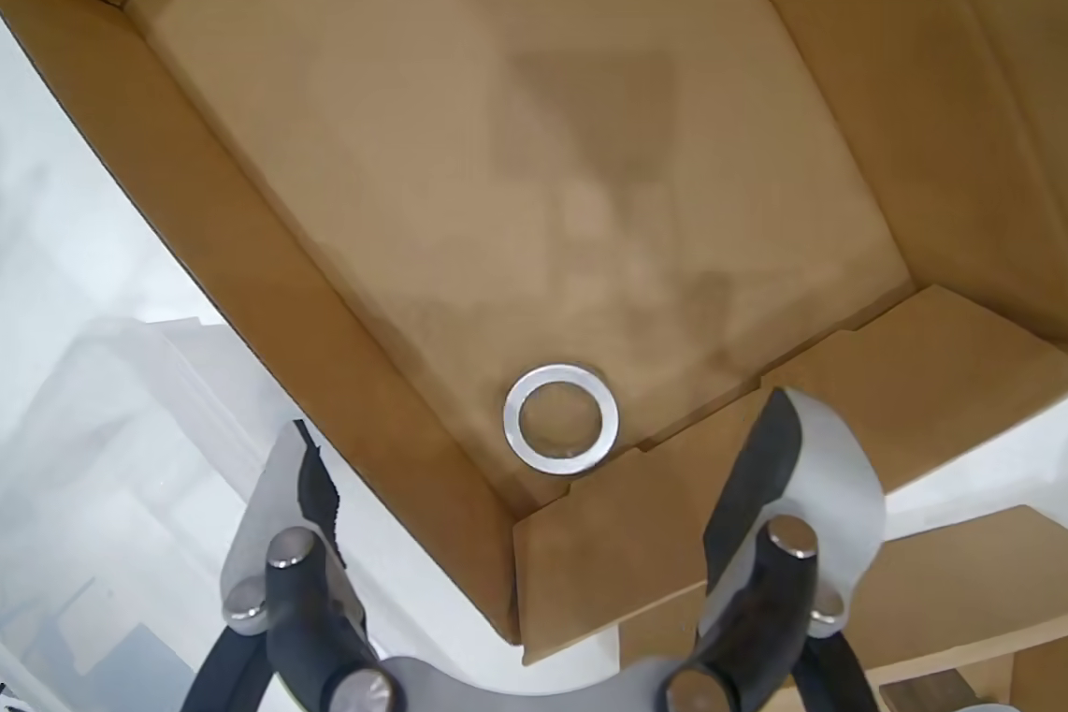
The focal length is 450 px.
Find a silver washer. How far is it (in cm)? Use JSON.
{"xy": [570, 374], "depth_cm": 19.1}
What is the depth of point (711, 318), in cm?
18.5
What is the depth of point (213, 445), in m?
0.227
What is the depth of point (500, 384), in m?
0.200
